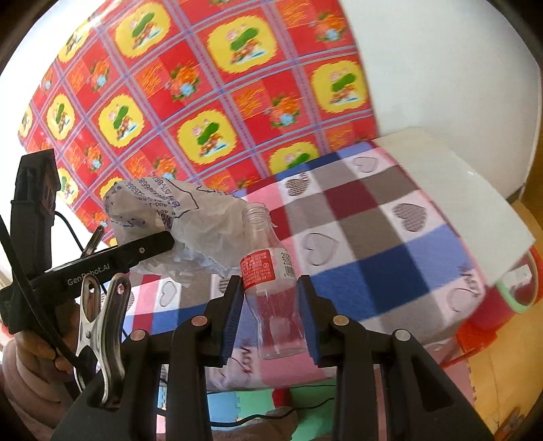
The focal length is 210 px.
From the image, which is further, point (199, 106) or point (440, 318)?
point (199, 106)

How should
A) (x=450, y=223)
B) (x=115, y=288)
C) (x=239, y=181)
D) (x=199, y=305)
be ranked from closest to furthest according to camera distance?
1. (x=115, y=288)
2. (x=450, y=223)
3. (x=199, y=305)
4. (x=239, y=181)

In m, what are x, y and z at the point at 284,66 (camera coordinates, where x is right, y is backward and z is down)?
(0.024, -0.306, -0.300)

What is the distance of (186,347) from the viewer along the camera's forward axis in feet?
0.20

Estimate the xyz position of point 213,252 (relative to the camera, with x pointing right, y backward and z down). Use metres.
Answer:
(-0.046, -0.163, 0.020)

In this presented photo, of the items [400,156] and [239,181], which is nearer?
[400,156]

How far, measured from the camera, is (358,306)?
218mm

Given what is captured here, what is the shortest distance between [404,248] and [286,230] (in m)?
0.19

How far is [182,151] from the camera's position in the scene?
1.333 ft

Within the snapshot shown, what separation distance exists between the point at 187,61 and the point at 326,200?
1.214 feet

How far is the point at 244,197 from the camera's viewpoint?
0.46 m

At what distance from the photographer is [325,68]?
1.012 ft

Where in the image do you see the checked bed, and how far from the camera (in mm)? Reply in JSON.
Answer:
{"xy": [373, 237], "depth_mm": 268}

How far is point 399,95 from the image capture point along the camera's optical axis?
34.3 cm

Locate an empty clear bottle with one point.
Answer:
[272,282]

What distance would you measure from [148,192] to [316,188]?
30.0 cm

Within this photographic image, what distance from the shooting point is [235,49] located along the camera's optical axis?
272mm

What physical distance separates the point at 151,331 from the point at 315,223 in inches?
14.15

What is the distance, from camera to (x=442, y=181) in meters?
0.27
